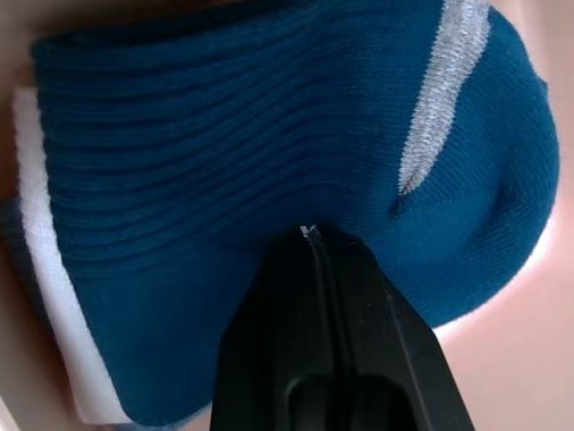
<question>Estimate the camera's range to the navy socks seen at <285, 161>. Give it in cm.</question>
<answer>Approximately 8.8 centimetres.</answer>
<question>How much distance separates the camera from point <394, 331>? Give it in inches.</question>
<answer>It's roughly 2.5 inches from the lens.</answer>
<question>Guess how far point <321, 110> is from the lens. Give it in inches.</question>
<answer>About 3.4 inches.</answer>
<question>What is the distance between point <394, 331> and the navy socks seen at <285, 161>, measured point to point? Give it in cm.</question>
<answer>Close to 3.9 centimetres.</answer>
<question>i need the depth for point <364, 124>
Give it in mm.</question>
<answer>Its depth is about 88 millimetres.</answer>
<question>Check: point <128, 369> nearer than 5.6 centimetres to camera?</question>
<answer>nope</answer>
